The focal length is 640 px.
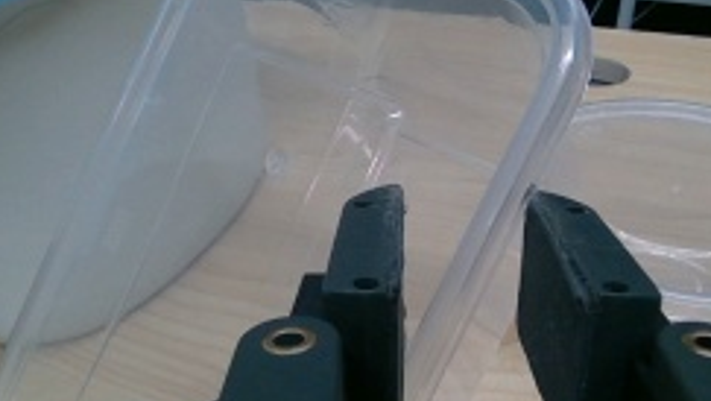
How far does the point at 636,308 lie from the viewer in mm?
72

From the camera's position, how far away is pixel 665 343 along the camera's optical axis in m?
0.069

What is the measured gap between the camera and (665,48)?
17.89 inches

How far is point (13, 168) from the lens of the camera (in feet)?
0.716

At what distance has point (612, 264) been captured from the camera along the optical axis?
0.259 ft

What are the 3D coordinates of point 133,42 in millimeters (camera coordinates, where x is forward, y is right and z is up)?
(234, -78, 56)

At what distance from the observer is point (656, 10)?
1832mm

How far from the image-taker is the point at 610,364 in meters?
0.074

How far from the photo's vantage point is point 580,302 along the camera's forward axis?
75 millimetres

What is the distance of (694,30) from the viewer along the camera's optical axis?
1854 millimetres

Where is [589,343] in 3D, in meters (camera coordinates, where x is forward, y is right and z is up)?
(0.074, 0.028, -0.017)

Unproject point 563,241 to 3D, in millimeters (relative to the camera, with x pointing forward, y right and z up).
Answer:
(87, 29, -6)

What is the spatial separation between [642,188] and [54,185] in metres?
0.216
